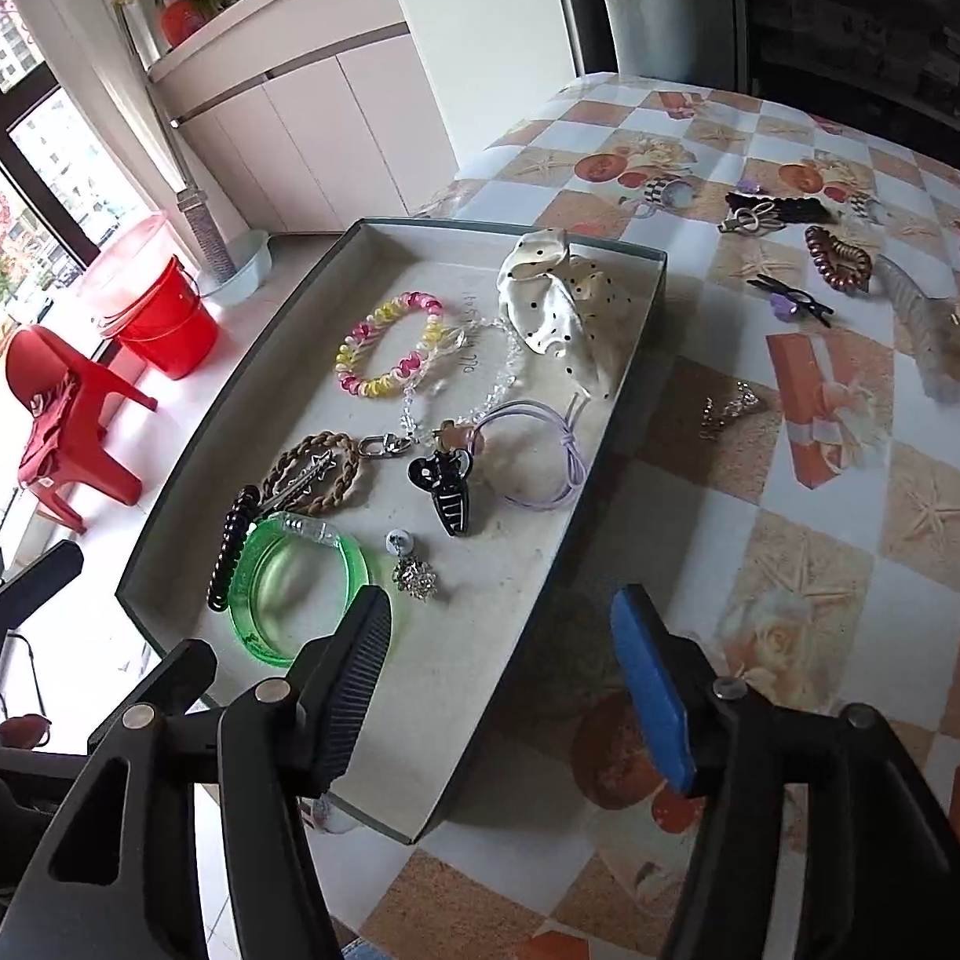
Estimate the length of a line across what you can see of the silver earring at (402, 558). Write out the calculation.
True size ≈ 3.3 cm
Edges: (387, 534), (427, 597)
Size in the image = √((427 − 387)² + (597 − 534)²) = 75 px
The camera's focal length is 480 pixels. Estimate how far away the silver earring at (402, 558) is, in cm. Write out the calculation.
Depth = focal length × true size ÷ size in the image = 480 × 3.3 ÷ 75 = 21.1 cm
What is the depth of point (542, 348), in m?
0.202
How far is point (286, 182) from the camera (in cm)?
113.0
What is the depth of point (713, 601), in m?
0.178
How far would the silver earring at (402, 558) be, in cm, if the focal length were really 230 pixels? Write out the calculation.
Depth = focal length × true size ÷ size in the image = 230 × 3.3 ÷ 75 = 10.1 cm
